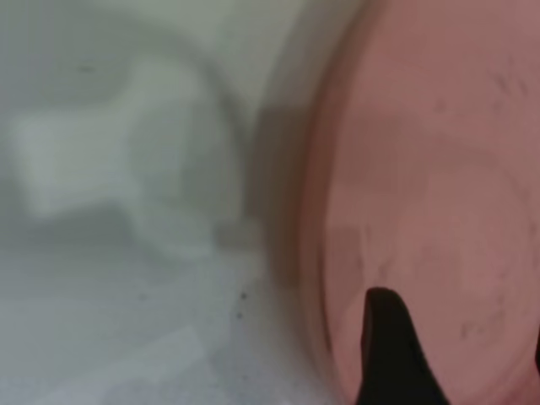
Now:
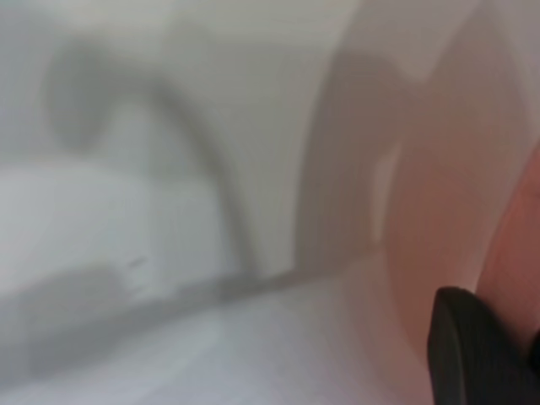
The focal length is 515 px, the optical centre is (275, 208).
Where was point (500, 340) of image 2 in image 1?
on the gripper
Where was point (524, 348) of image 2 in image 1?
on the gripper
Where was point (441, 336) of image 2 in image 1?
on the gripper
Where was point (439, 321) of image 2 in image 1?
on the gripper
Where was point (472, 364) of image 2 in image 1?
on the gripper
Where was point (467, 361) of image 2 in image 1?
on the gripper
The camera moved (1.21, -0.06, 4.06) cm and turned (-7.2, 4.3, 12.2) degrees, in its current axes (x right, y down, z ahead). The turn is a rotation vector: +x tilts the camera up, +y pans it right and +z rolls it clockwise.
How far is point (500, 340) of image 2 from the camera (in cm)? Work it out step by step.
Same point in image 1: it moves with the camera, so can't triangulate
Depth by eye ≈ 10.0 cm
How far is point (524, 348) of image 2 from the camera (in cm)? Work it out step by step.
Same point in image 1: it moves with the camera, so can't triangulate
Depth by eye ≈ 10.0 cm
